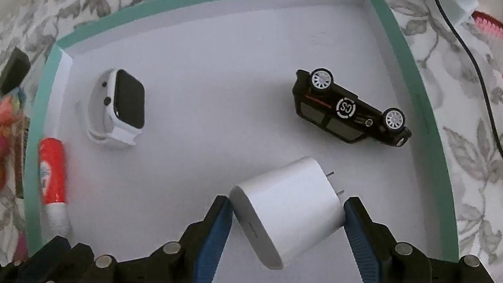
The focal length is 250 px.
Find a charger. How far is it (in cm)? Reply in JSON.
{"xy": [293, 205], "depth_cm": 10.0}
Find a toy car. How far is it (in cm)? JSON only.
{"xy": [350, 110], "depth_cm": 12.5}
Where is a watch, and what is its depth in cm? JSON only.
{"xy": [120, 108], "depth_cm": 12.2}
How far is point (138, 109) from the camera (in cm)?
14.0
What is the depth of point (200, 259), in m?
0.072
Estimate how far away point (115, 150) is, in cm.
14.4
